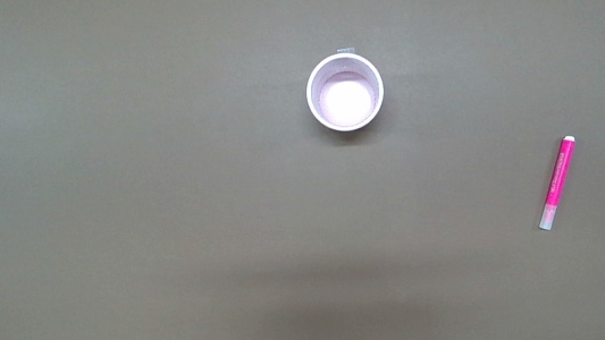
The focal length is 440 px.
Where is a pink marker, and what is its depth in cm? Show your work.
Pixel: (568, 144)
Edges: (545, 229), (570, 136)
Span in the image = √((570 - 545)² + (229 - 136)²) = 96 px
True span ≈ 13.1 cm
Depth = focal length × true span / span in the image = 440 × 13.1 / 96 = 60.0 cm
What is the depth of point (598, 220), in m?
0.612
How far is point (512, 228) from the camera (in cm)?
61.8
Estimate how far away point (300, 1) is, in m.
0.586
